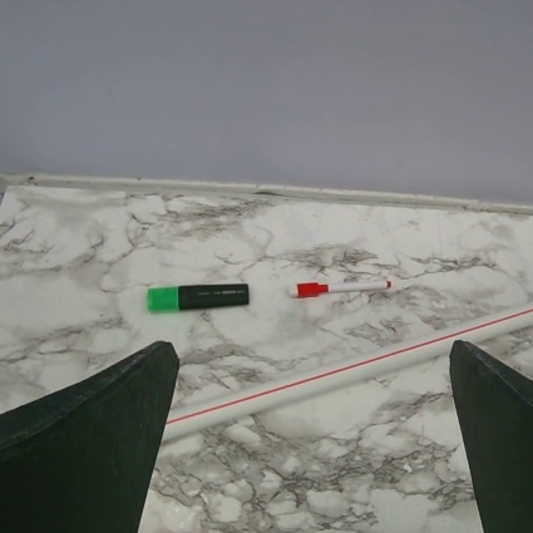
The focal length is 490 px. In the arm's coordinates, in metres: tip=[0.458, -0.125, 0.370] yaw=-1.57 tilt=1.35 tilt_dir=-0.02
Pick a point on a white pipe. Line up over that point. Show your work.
White pipe: pixel (189, 419)
Going straight down, the gripper lands at: (290, 481)
Offset right in the image ≈ -0.099 m
Offset up in the image ≈ 0.055 m
Image right, in the arm's axes = (cos(yaw), sin(yaw)) = (cos(-1.57), sin(-1.57)) = (0.001, -1.000)
Image up, in the arm's axes = (-sin(yaw), cos(yaw)) = (1.000, 0.001)
Move = offset right · image right + offset up · image up = -0.099 · (0.001, -1.000) + 0.055 · (1.000, 0.001) = (0.055, 0.099) m
Target = tip + move = (0.458, -0.125) + (0.055, 0.099) = (0.513, -0.026) m
Length of the move = √(0.055² + 0.099²) = 0.113 m
Lined up to begin with (within 0.02 m)? 0.113 ≥ 0.02, so no
